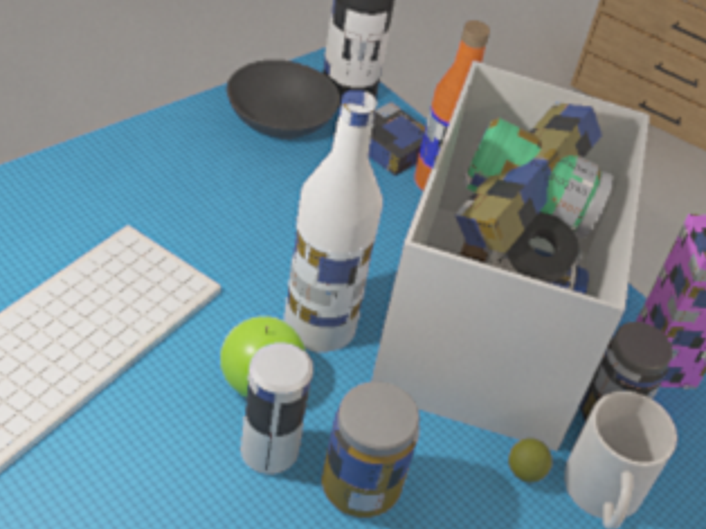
Of the ball at x=529, y=460 and the bowl at x=282, y=97, the one in front from the camera's view is the ball.
Along the camera's viewing axis, pixel x=279, y=147 is 1.294 metres out.
From the lens, the keyboard at x=14, y=379 is about 0.997 metres away.
By my estimate, pixel x=91, y=453 is 0.973 metres from the camera.
The range from the camera to pixel x=284, y=138 is 1.278 metres.
From where the picture was taken, pixel x=311, y=187 is about 0.955 metres away.
